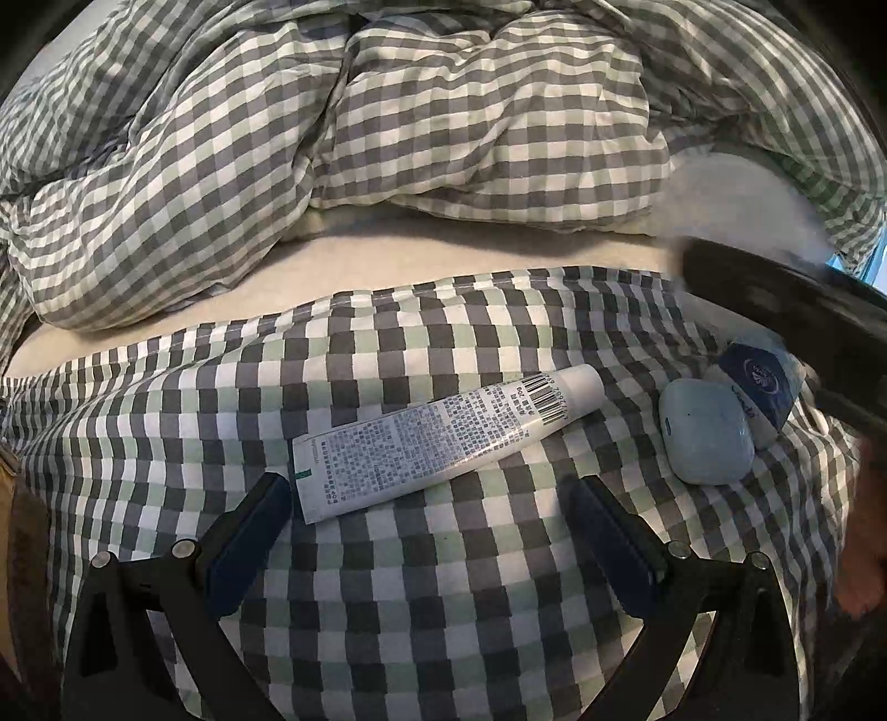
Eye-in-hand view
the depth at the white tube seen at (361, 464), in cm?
10.7 cm.
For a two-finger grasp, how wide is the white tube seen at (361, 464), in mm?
27 mm.
